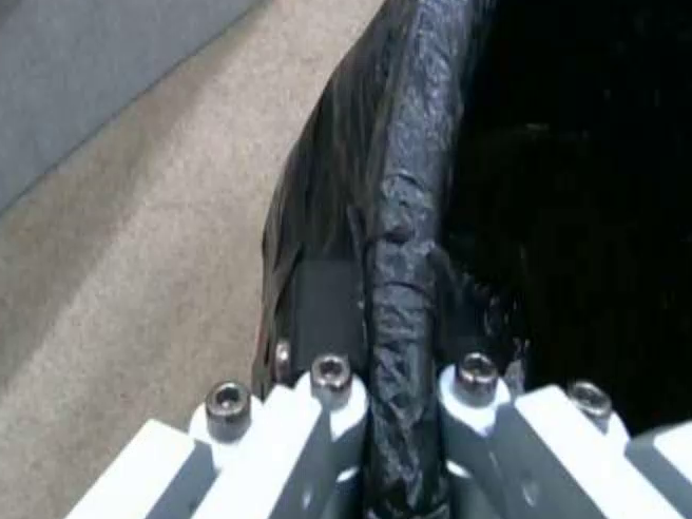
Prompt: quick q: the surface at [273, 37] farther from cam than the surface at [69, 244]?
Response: yes

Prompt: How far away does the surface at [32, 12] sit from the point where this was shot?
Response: 0.407 m

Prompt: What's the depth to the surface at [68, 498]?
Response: 0.391 m

